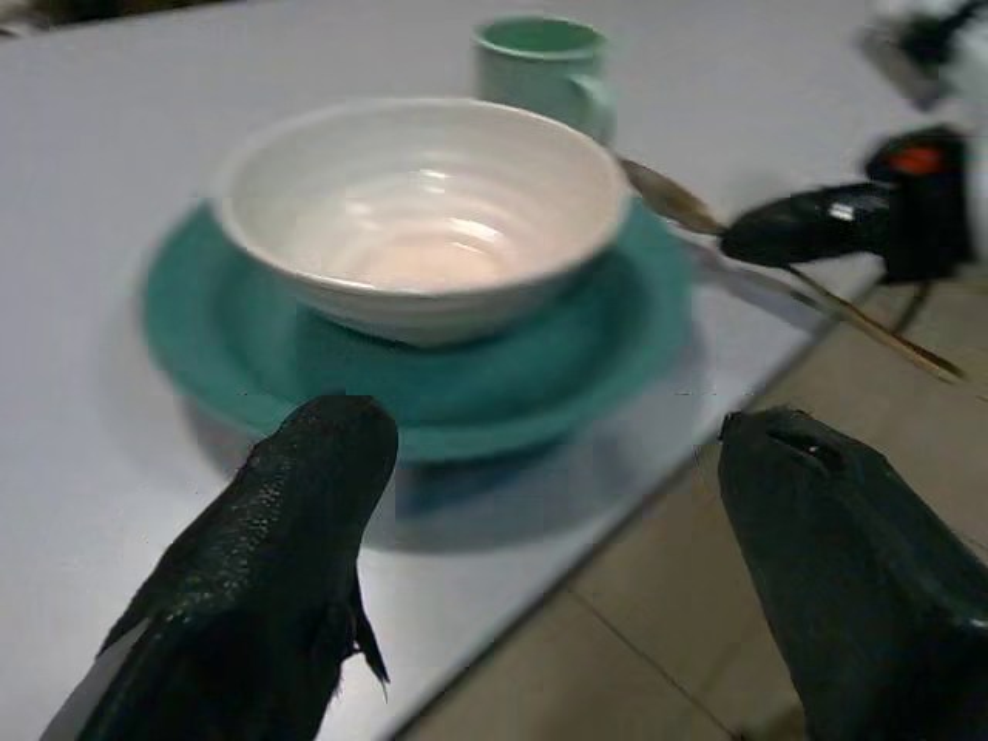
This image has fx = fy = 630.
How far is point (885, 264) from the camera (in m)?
0.281
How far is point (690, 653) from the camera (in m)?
0.852
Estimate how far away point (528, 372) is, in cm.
24.8
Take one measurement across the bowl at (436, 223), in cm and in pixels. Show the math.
Actual size ≈ 14.0 cm
Edge pixels: (219, 223), (622, 223)
Apparent size = 622 − 219 = 403 px
